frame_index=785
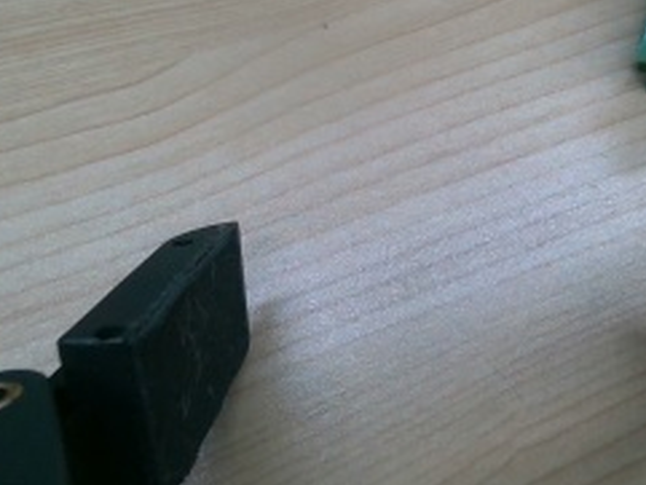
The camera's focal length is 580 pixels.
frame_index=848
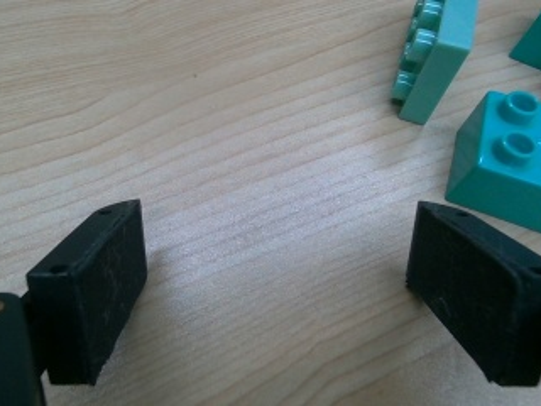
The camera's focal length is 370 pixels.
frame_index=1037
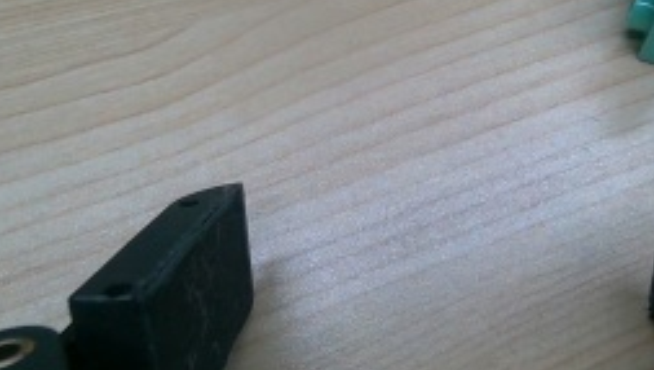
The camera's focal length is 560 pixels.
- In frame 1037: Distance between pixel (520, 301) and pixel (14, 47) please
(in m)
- About 0.130 m
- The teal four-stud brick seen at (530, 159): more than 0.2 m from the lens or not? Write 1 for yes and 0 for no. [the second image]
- 0
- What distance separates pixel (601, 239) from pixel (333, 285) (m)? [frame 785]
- About 0.053 m
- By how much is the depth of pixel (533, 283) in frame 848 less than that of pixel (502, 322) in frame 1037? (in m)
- 0.040 m
